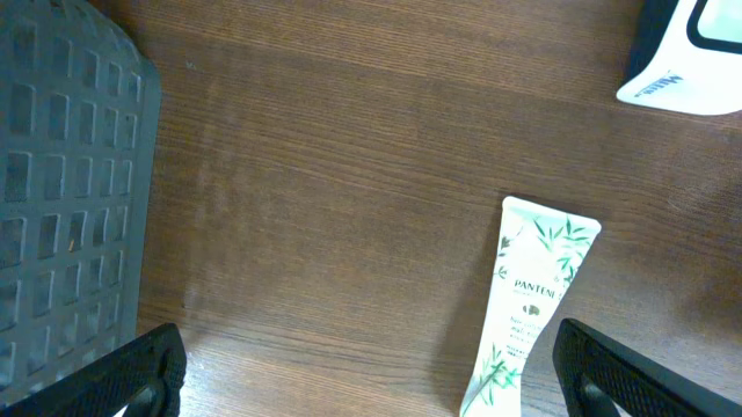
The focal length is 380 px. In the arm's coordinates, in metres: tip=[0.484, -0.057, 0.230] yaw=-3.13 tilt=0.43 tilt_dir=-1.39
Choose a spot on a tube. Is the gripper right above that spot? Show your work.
Tube: pixel (547, 236)
Going straight down, the gripper lands at: (392, 240)
Gap right in the picture: about 0.123 m
Gap up in the picture: about 0.008 m
Picture right, in the arm's axes = (cos(yaw), sin(yaw)) = (cos(-3.13), sin(-3.13)) = (-1.000, -0.012)
Picture up, in the arm's axes = (-sin(yaw), cos(yaw)) = (0.012, -1.000)
Move = gap right * picture right + gap up * picture up = 0.123 * (-1.000, -0.012) + 0.008 * (0.012, -1.000) = (-0.123, -0.009) m
New position = tip + move = (0.484, -0.057) + (-0.123, -0.009) = (0.361, -0.066) m
Length of the move = sqrt((-0.123)^2 + (-0.009)^2) = 0.123 m
Lined up (within 0.02 m)? 0.123 >= 0.02, so no
